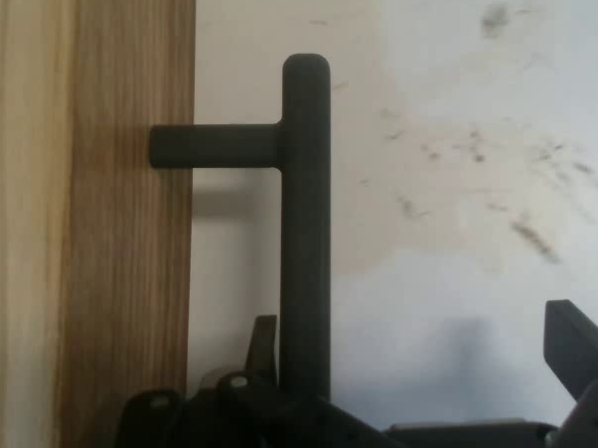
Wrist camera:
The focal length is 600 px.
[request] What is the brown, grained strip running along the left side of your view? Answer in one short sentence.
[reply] It is a piece of wood.
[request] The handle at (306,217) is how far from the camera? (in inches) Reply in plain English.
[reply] About 6.0 inches.
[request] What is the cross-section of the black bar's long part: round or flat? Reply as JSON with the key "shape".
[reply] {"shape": "round"}
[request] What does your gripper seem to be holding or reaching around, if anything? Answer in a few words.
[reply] a black bar handle
